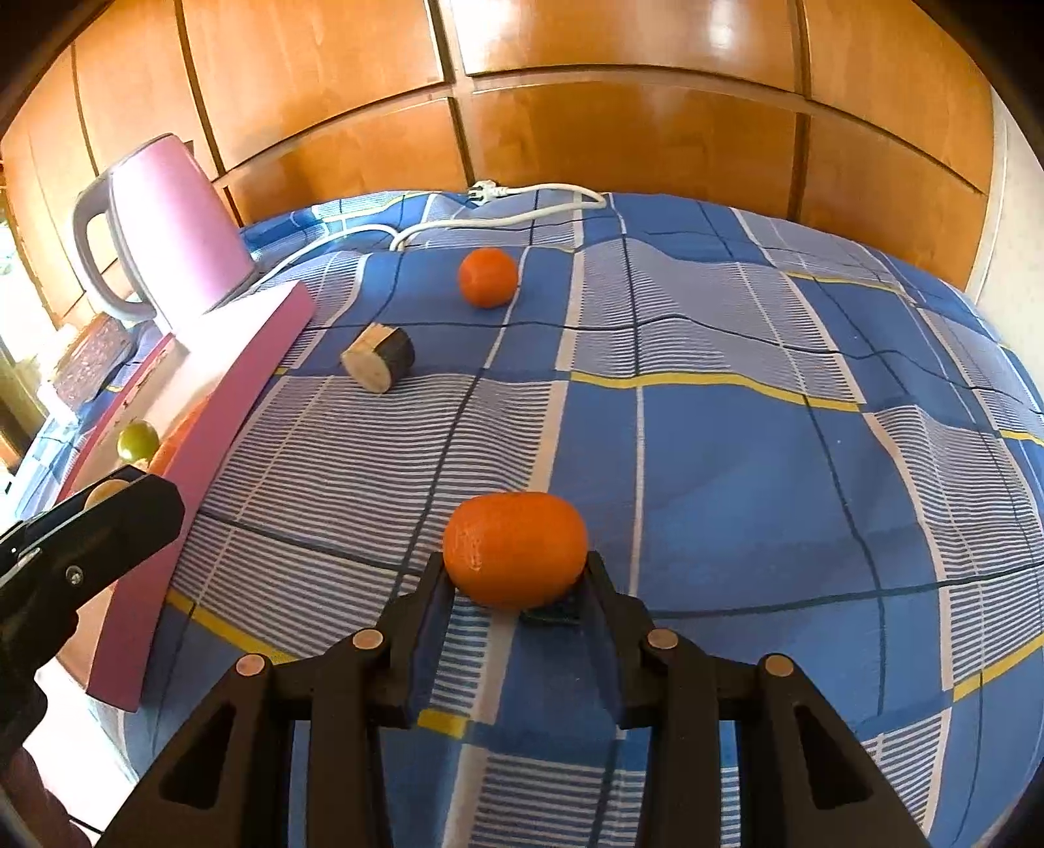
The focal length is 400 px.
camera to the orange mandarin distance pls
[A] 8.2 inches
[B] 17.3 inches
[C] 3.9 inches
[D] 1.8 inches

C

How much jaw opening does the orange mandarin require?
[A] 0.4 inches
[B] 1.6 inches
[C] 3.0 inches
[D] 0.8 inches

B

